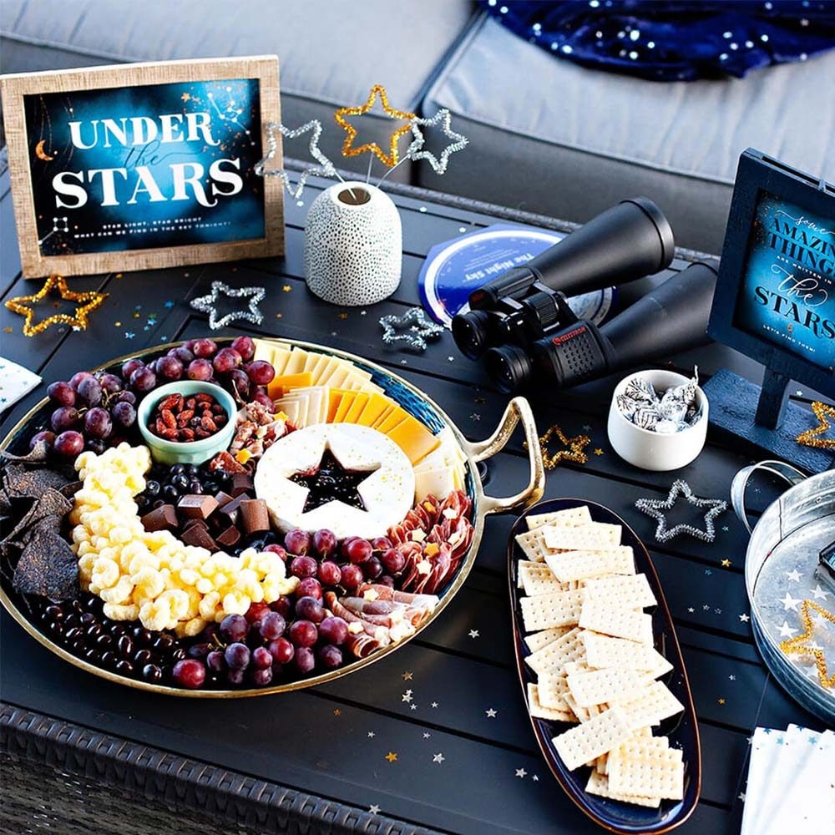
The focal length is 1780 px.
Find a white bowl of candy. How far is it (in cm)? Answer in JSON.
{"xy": [658, 420], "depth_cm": 169.1}
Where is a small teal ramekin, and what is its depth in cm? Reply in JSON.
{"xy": [187, 447], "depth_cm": 161.5}
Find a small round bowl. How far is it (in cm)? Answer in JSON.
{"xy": [650, 440], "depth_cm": 167.5}
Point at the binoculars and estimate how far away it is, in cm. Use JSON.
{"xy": [578, 267], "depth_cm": 183.6}
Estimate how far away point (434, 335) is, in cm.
183.3
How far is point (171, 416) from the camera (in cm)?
163.3
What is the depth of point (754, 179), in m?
1.621
